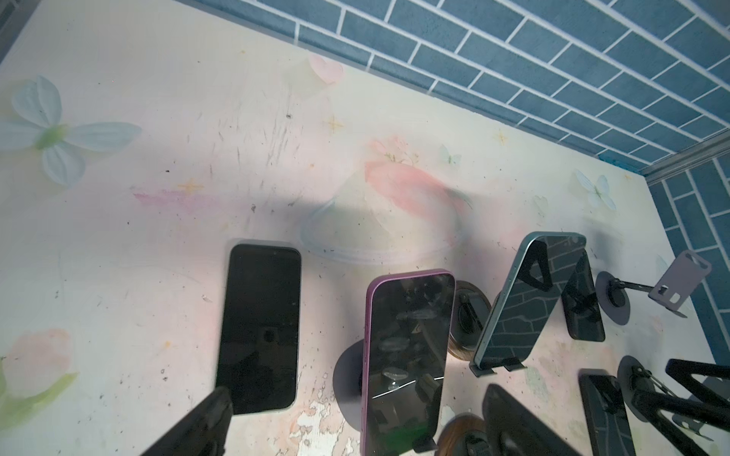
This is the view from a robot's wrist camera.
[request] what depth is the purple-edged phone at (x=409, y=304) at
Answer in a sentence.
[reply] In camera coordinates, the purple-edged phone has a depth of 17.9 centimetres.
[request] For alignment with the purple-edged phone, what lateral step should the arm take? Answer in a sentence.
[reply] The lateral shift required before the jaws line up with the purple-edged phone is 3.9 centimetres to the right.
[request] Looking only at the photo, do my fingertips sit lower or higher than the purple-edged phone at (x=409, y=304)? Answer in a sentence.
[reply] The fingertips are lower in the photo.
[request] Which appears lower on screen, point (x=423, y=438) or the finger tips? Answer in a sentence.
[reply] In the shot, point (x=423, y=438) appears lower than the finger tips.
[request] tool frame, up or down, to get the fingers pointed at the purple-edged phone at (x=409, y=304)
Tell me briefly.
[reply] Go down.
